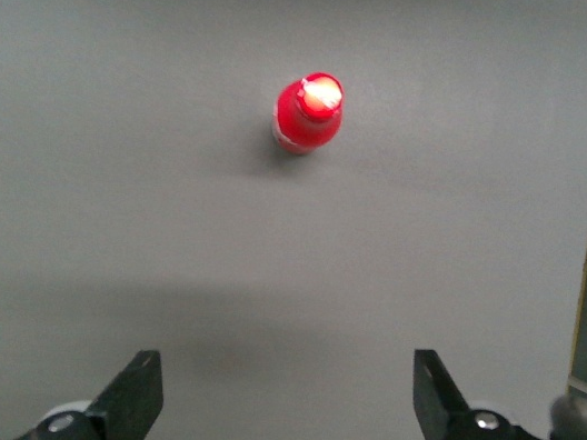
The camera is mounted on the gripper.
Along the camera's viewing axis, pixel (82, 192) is 41.7 cm out.
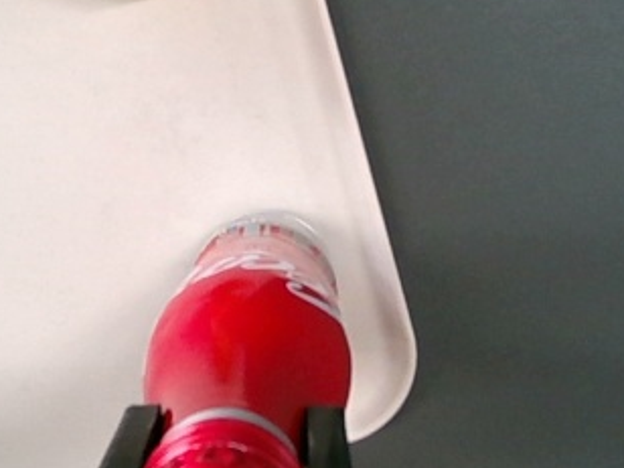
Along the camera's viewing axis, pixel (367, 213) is 30.3 cm out.
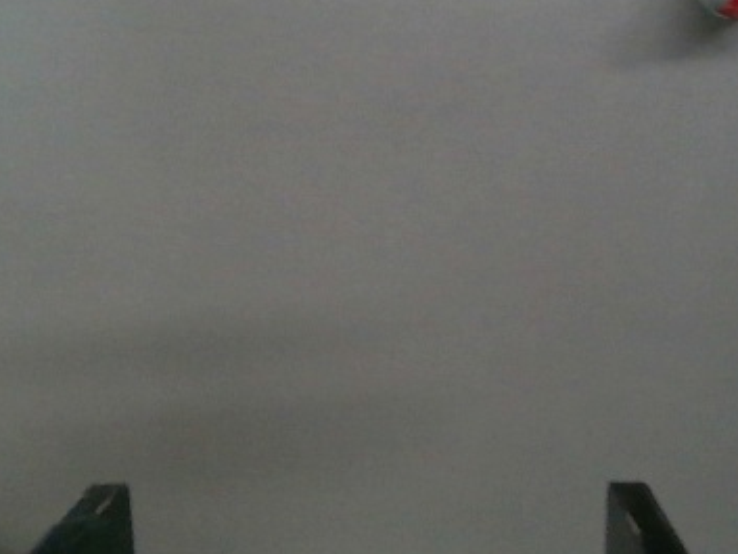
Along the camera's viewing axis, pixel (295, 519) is 62.8 cm out.
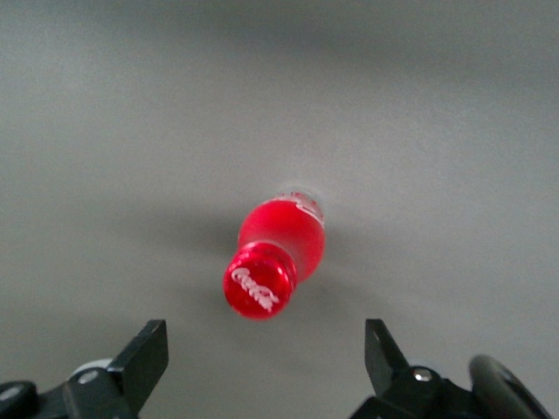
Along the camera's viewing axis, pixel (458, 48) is 26.9 cm out.
